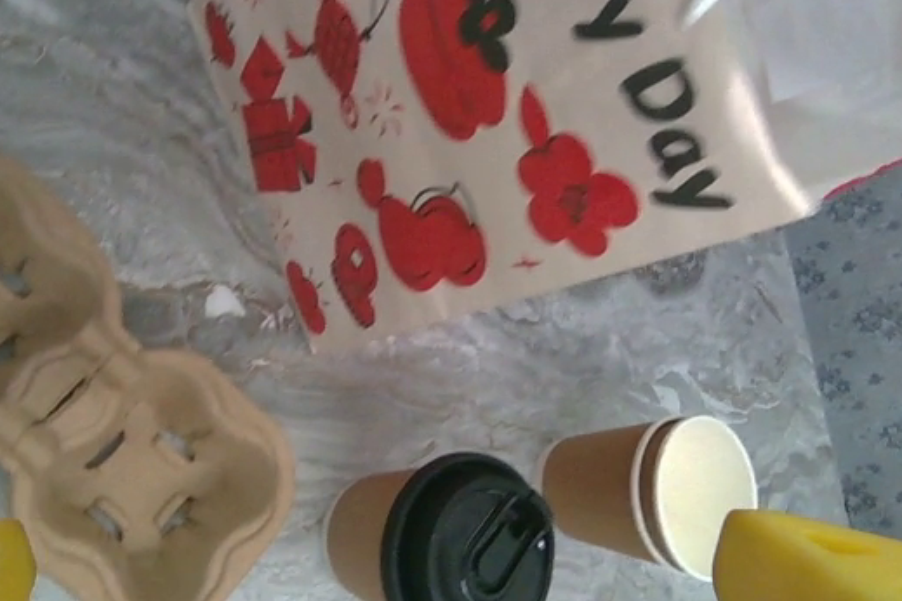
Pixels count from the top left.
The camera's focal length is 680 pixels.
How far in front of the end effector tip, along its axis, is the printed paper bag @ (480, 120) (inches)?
6.3 in
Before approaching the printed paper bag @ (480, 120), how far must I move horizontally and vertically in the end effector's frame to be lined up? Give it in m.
right: 0.037 m, then up: 0.027 m
